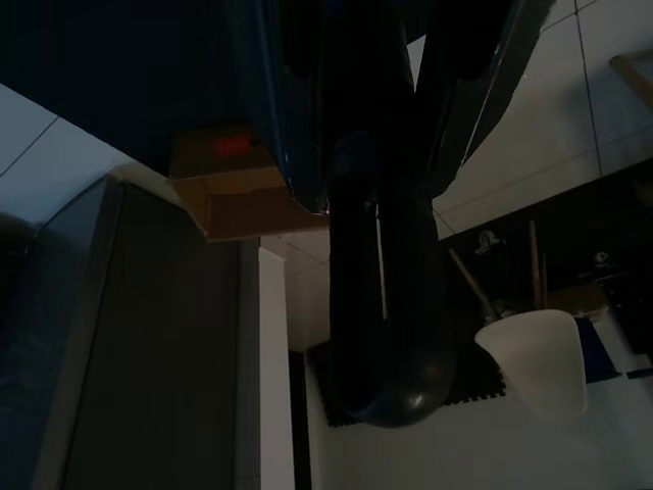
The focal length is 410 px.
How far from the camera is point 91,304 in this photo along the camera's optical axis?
1017 millimetres

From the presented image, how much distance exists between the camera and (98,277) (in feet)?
3.47

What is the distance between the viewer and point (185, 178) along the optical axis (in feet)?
3.33

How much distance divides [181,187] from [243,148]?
209mm

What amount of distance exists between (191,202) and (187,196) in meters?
0.02

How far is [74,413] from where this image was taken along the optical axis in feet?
3.01

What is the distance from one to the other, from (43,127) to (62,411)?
2.339ft

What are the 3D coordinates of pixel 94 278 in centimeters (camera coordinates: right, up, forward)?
(-59.8, -7.6, 105.0)

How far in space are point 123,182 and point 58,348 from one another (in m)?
0.52

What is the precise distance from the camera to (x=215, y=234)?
4.168 feet

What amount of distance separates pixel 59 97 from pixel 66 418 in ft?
2.46

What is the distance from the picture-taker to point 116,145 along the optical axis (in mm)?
1125

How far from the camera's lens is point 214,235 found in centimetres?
126.8

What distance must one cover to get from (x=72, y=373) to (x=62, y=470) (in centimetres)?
20.1

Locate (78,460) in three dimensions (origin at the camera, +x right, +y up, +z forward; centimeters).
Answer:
(-54.5, -46.7, 89.1)

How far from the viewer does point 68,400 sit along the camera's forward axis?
3.022 ft

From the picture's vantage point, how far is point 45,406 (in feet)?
3.02

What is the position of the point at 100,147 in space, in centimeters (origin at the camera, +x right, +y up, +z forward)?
(-62.6, 28.0, 113.2)
